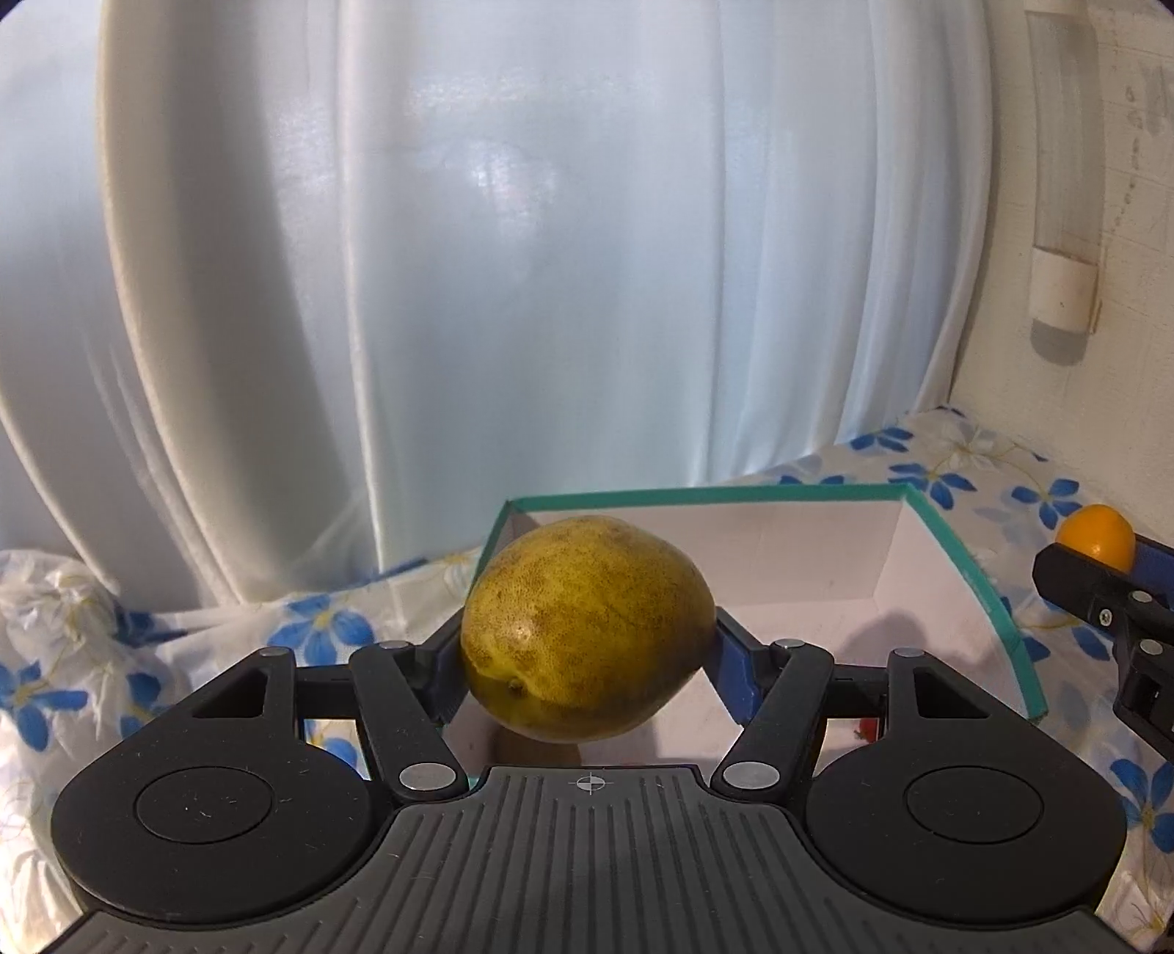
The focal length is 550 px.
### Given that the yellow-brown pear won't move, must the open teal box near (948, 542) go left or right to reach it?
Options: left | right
left

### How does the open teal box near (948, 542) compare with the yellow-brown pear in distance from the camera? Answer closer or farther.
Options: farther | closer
farther

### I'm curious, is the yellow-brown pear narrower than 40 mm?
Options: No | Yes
No

